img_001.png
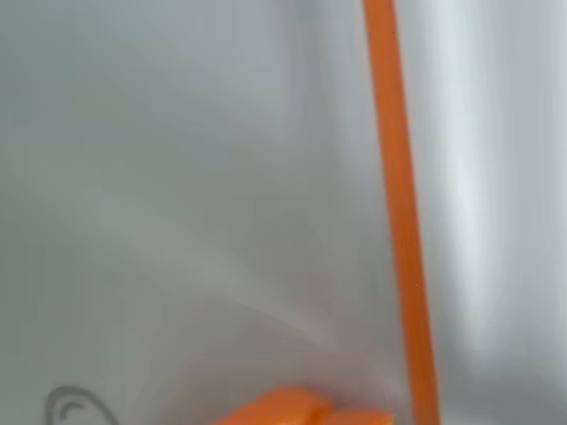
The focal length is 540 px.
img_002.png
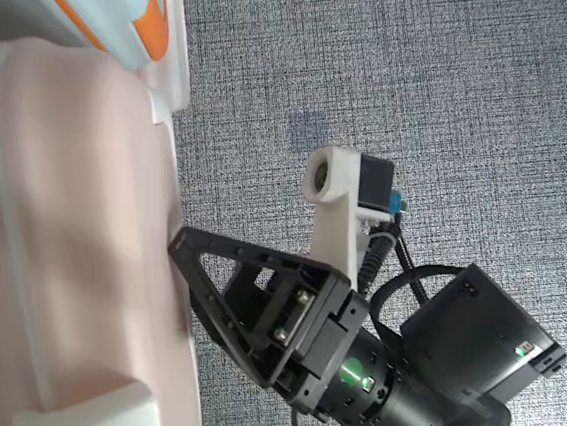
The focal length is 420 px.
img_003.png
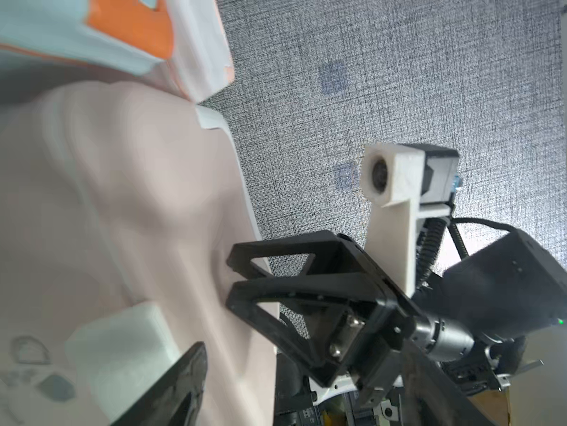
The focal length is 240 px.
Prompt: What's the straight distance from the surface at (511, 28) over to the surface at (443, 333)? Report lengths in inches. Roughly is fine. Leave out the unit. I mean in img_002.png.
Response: 30

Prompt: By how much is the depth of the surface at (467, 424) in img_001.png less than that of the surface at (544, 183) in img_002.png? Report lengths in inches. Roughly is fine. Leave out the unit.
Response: 29

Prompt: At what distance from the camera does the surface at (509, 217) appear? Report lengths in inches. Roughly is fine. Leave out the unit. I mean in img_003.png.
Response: 24

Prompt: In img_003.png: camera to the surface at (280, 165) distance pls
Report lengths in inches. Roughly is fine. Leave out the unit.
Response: 25

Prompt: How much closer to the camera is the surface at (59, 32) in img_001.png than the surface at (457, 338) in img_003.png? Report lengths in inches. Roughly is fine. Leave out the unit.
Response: 3

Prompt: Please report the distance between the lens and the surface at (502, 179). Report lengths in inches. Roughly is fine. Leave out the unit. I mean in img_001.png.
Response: 3

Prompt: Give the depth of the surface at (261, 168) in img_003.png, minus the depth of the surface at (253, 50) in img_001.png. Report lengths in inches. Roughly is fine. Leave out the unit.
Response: 22

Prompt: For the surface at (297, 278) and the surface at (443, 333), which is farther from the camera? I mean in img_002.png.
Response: surface at (443, 333)

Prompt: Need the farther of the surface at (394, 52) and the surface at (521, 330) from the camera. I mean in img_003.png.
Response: surface at (394, 52)

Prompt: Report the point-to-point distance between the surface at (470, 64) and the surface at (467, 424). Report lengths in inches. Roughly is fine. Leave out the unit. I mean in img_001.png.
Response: 2

